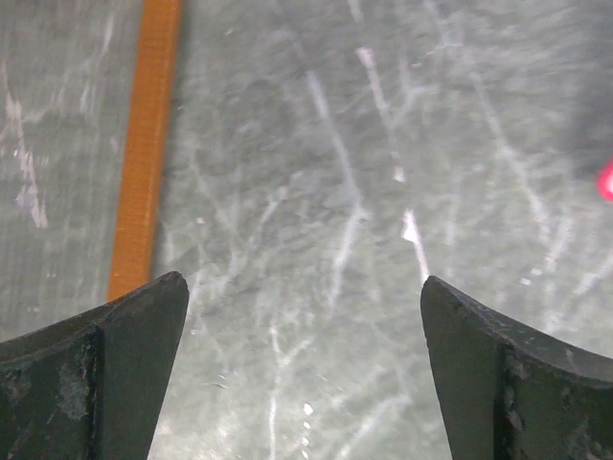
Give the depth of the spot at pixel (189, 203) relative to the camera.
0.264 m.
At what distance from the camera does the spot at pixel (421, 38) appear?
0.278 m.
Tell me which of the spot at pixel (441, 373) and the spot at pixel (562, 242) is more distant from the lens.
The spot at pixel (562, 242).
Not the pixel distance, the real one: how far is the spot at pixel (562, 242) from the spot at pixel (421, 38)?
0.174 m.
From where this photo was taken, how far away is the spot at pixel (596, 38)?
0.289 m.
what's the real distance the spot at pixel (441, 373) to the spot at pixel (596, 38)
0.300 m.
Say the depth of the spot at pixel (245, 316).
0.267 m.
